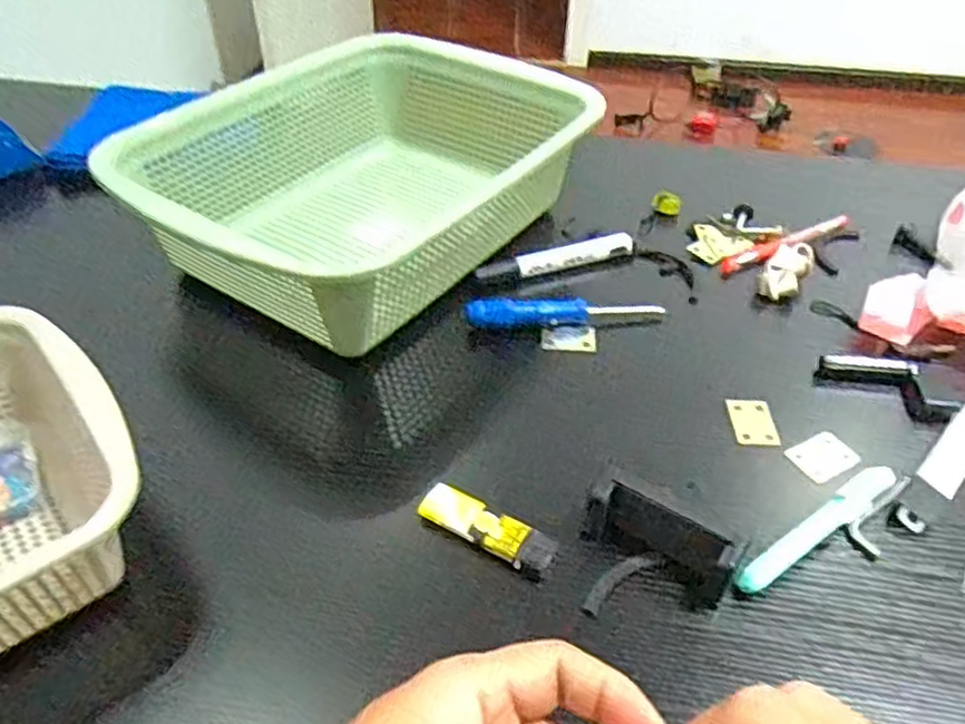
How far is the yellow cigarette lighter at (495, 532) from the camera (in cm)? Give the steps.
Opposite edges: (425, 494), (552, 564)
Physical span: about 7.9 cm
Span in the image = sqrt((552 - 425)^2 + (564 - 494)^2) = 145 px
Focal length: about 750 px
Distance from the camera = focal length * physical span / span in the image = 750 * 7.9 / 145 = 40.9 cm
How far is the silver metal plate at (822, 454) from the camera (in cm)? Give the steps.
Opposite edges: (784, 452), (860, 461)
Physical span: about 4.7 cm
Span in the image = sqrt((860 - 784)^2 + (461 - 452)^2) = 77 px
Distance from the camera = focal length * physical span / span in the image = 750 * 4.7 / 77 = 45.8 cm
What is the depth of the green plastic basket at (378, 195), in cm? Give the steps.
Opposite edges: (90, 169), (604, 99)
Physical span: about 41.7 cm
Span in the image = sqrt((604 - 90)^2 + (169 - 99)^2) = 519 px
Distance from the camera = focal length * physical span / span in the image = 750 * 41.7 / 519 = 60.3 cm
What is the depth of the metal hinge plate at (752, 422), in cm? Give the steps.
Opposite edges: (725, 400), (780, 445)
Physical span: about 4.6 cm
Span in the image = sqrt((780 - 725)^2 + (445 - 400)^2) = 71 px
Distance from the camera = focal length * physical span / span in the image = 750 * 4.6 / 71 = 48.6 cm
